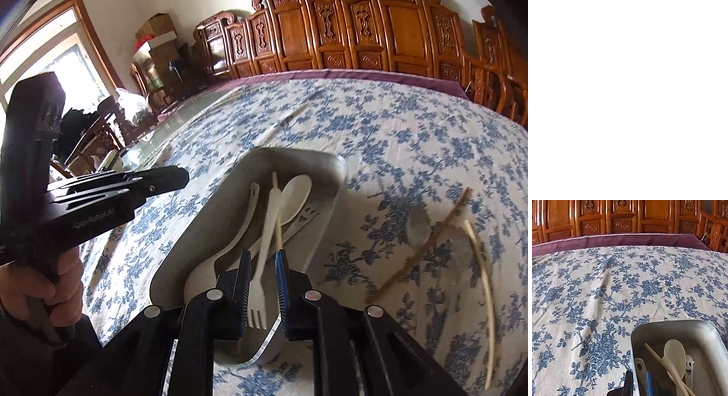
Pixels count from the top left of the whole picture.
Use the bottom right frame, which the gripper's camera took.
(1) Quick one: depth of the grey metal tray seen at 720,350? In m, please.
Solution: about 0.195 metres
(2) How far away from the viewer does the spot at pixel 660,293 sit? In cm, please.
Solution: about 37.1 centimetres
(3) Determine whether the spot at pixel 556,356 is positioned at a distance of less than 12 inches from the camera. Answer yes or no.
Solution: yes
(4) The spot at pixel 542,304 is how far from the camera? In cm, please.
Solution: about 34.6 centimetres
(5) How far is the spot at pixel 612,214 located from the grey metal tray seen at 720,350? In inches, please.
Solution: about 45.9 inches
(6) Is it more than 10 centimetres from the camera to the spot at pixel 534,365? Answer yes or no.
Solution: yes
